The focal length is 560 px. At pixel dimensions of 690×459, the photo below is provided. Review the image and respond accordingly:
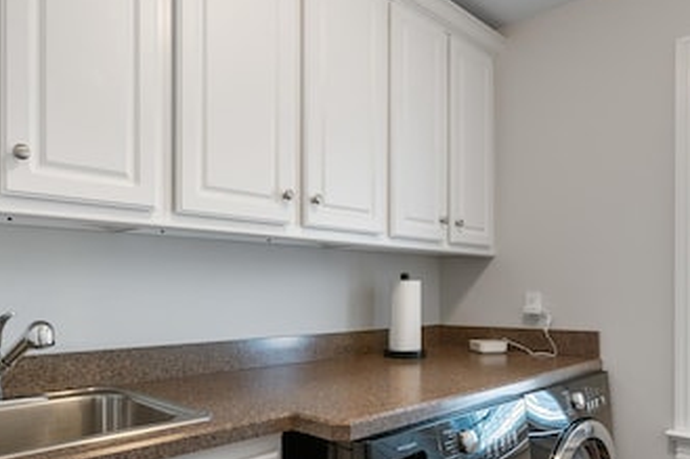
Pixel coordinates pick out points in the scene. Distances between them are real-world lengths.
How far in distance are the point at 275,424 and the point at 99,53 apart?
0.92m

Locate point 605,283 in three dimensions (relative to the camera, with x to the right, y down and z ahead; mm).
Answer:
(1035, 228, 2188)

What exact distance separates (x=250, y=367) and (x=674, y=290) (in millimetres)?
1564

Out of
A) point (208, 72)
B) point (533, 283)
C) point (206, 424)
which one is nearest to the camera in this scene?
point (206, 424)

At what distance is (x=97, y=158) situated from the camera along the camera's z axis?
1.29 metres

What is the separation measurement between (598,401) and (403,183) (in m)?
1.07

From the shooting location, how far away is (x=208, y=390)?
4.94ft

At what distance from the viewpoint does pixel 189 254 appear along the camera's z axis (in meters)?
1.84

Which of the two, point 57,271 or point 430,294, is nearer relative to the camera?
point 57,271

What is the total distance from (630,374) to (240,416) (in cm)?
163

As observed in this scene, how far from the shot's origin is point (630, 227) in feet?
7.06

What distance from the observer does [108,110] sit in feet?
4.33

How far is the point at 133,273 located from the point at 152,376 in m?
0.32

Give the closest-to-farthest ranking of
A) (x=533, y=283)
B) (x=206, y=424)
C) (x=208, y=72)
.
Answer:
(x=206, y=424), (x=208, y=72), (x=533, y=283)

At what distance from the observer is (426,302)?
2.68 meters

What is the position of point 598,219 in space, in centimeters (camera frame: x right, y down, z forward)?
(102, -3, 224)

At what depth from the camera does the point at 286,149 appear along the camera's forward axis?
169 centimetres

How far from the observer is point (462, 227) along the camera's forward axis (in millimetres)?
2337

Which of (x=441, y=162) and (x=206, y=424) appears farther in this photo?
(x=441, y=162)

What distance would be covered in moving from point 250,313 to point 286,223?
46 centimetres

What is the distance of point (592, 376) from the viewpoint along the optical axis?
6.66 feet

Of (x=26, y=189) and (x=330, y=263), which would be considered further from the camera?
(x=330, y=263)

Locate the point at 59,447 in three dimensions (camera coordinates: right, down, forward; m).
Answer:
(-0.49, 0.38, 0.92)
